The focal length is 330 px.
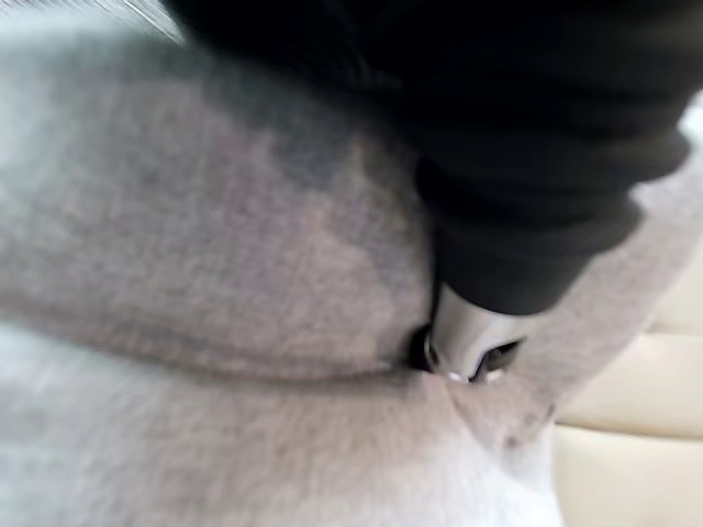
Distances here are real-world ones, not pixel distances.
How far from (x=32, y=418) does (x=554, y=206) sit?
0.10 metres

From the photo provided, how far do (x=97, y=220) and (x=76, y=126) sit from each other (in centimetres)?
1.8

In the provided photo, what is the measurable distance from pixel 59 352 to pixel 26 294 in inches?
0.57

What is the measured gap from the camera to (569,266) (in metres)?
0.07

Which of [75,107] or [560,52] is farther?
[75,107]

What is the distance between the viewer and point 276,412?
0.268ft

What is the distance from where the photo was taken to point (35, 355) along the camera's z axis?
71 millimetres

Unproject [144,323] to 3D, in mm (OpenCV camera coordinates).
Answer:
(-52, 12, 80)

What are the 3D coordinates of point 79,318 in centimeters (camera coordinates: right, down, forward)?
(-6.5, 1.1, 7.6)

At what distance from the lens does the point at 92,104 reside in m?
0.06

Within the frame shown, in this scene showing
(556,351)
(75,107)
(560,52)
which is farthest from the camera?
(556,351)

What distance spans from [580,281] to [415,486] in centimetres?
6.7

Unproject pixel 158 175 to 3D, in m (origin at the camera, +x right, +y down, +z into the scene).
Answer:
(-0.042, -0.020, 0.069)

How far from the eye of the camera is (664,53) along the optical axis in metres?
0.04

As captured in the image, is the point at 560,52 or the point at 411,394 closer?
the point at 560,52

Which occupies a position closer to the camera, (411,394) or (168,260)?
(168,260)

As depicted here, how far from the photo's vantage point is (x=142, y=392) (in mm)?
76

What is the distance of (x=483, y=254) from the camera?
0.222 feet

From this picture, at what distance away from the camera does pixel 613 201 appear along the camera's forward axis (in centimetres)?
5.5

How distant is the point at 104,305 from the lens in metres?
0.08

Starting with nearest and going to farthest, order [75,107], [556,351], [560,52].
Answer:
[560,52] → [75,107] → [556,351]

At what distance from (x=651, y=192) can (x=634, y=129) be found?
35 millimetres

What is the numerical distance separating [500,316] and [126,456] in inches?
3.39
